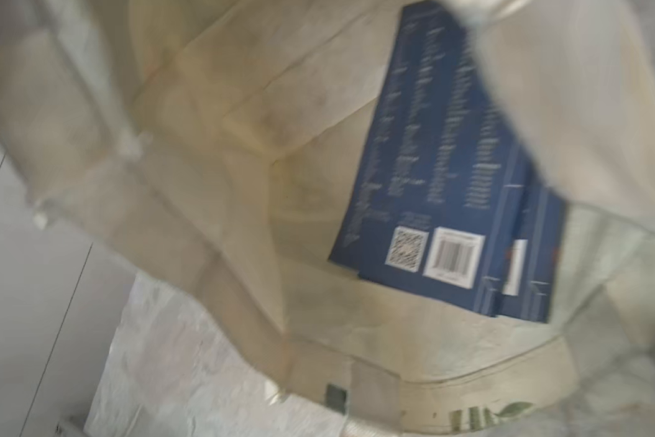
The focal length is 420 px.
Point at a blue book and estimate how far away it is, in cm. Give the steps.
Location: (524, 303)
Edge pixels: (513, 240), (558, 250)
Size in pixels = √((558 - 513)² + (250 - 240)²) = 46 px
Physical size ≈ 2.5 cm
Depth = focal length × physical size / size in pixels = 420 × 2.5 / 46 = 22.8 cm
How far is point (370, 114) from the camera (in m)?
0.303
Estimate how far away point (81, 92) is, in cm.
14.1
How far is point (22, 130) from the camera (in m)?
0.136
